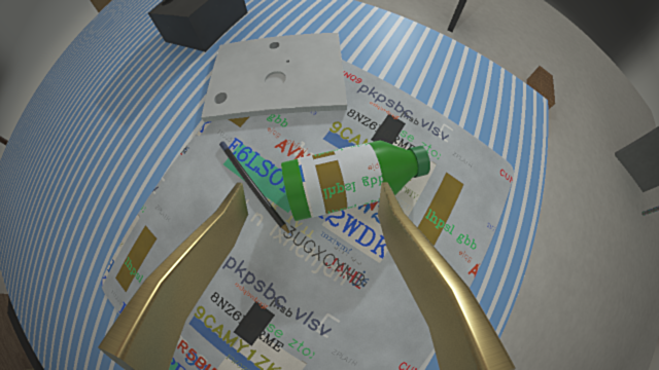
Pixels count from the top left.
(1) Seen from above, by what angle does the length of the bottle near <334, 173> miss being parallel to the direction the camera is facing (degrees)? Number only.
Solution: 75
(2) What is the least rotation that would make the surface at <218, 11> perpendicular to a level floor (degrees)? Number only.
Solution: 0
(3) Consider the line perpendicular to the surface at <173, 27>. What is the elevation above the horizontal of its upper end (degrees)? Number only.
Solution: 0
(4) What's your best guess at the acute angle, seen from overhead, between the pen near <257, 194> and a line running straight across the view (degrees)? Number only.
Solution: 50
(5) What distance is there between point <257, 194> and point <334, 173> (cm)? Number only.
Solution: 9.0
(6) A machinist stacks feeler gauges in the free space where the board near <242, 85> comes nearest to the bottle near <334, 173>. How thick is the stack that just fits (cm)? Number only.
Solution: 6.4
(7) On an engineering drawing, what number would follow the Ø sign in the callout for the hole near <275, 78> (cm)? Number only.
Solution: 2.7
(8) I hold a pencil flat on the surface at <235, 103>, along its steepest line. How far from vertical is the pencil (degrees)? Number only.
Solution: 90
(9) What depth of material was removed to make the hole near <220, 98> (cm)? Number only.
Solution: 1.0
